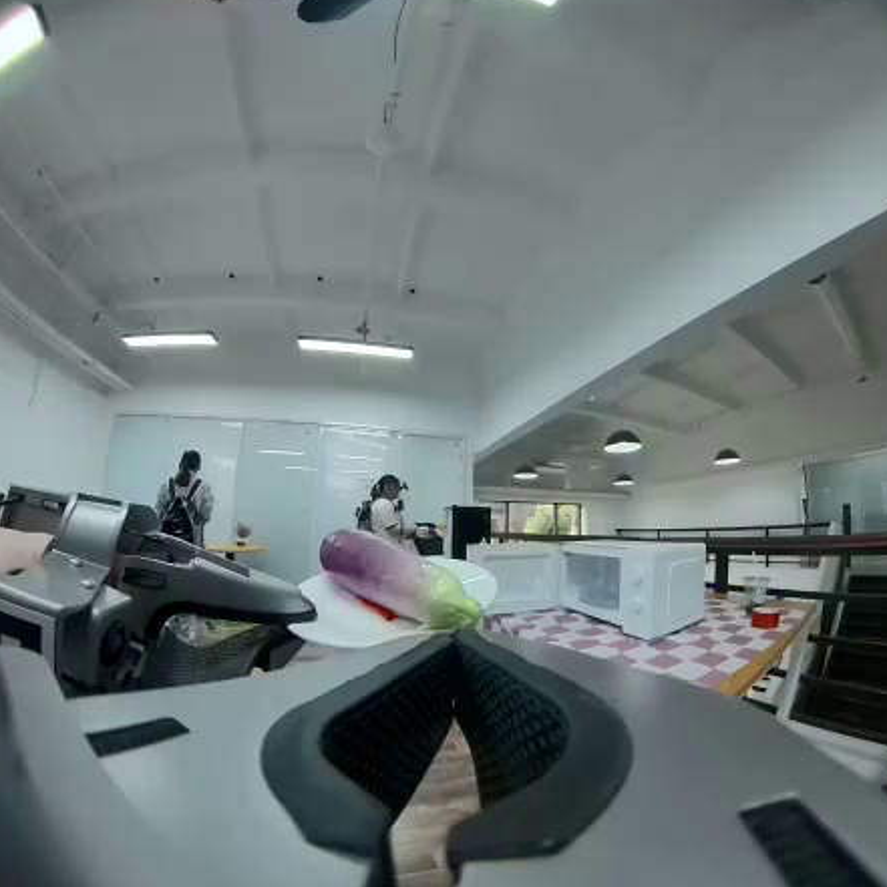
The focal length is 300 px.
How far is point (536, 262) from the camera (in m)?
2.755
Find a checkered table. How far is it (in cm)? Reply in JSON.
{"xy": [682, 652], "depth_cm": 57.4}
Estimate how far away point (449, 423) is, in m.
4.401
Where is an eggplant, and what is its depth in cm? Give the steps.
Pixel: (379, 570)
Endpoints: (387, 610), (415, 554)
Span in pixels = sqrt((415 - 387)**2 + (610 - 554)**2) = 63 px
Actual span ~ 3.9 cm
Depth = focal length * actual span / span in pixels = 300 * 3.9 / 63 = 18.6 cm
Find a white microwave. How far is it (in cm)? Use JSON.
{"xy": [636, 584], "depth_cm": 73.7}
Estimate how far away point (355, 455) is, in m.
3.995
